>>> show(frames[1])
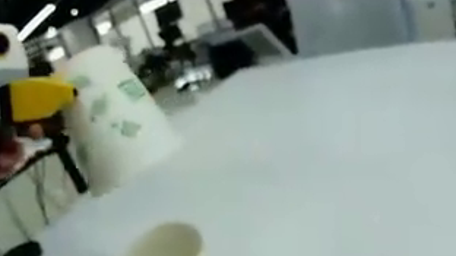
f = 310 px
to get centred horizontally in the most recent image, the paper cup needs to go right.
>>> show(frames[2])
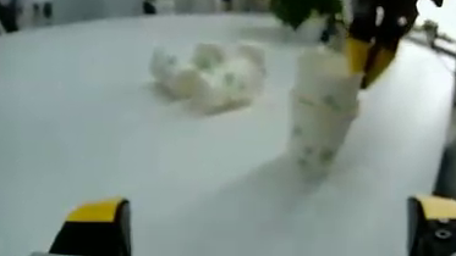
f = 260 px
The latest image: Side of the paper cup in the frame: right.
